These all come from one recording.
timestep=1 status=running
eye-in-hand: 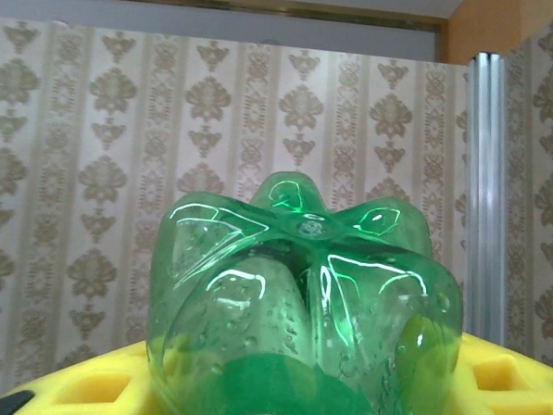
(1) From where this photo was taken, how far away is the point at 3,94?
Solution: about 53.5 cm
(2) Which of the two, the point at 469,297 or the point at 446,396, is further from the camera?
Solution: the point at 469,297
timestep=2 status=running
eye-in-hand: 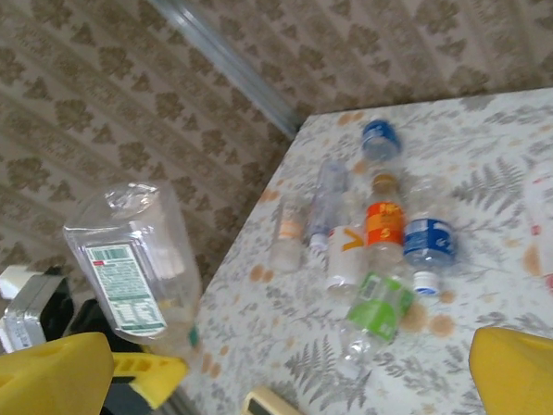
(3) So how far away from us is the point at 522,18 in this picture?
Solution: about 47.4 cm
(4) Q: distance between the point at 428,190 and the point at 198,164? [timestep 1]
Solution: about 35.3 cm
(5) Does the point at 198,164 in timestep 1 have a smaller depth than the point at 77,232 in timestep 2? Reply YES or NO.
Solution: NO
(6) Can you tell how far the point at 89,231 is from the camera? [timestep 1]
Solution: about 52.2 cm
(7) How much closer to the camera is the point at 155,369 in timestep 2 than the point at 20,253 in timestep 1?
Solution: 25.3 cm
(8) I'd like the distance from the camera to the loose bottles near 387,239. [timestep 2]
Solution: about 50.1 cm
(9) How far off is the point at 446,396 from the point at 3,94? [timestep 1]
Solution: about 66.9 cm
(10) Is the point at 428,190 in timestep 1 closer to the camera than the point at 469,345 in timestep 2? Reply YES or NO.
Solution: NO
